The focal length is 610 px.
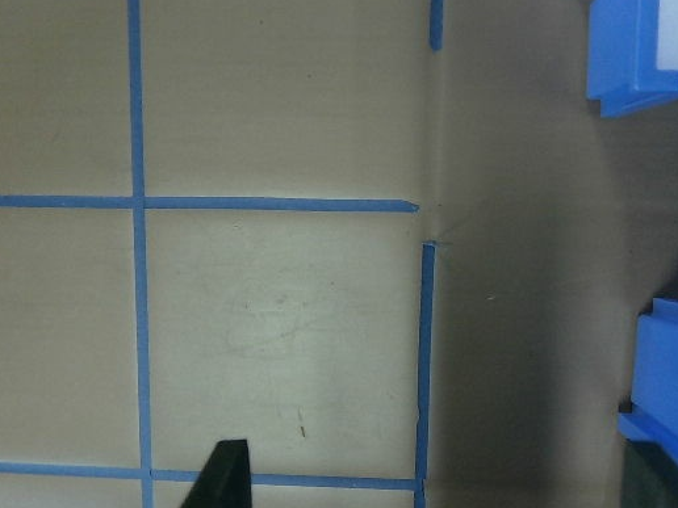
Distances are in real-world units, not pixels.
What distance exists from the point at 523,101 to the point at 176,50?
281 millimetres

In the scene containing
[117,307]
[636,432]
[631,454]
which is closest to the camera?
[631,454]

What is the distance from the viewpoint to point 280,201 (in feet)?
1.649

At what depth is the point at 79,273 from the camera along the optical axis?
530mm

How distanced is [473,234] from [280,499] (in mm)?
284

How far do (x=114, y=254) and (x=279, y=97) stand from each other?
191 mm

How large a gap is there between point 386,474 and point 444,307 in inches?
6.05

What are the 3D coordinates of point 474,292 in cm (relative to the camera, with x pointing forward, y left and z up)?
(49.2, -11.1, -3.1)

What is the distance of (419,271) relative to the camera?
1.626 feet

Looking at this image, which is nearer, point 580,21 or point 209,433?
point 580,21

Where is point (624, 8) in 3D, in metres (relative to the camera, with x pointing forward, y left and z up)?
(0.370, -0.178, 0.153)

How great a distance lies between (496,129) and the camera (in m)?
0.477

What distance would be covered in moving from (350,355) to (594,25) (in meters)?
0.320

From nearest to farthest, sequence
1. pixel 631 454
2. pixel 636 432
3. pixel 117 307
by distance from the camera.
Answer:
pixel 631 454 → pixel 636 432 → pixel 117 307

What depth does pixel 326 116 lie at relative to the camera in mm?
491

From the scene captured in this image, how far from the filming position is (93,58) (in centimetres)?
50.9

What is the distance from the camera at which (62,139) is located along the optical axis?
519mm

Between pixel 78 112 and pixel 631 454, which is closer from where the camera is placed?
pixel 631 454

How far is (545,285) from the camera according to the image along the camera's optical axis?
485mm

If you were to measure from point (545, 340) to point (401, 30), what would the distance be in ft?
0.902

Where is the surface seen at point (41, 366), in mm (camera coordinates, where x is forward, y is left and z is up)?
(544, 258, -98)

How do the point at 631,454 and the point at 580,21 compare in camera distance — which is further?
the point at 580,21

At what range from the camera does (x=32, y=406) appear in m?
0.549
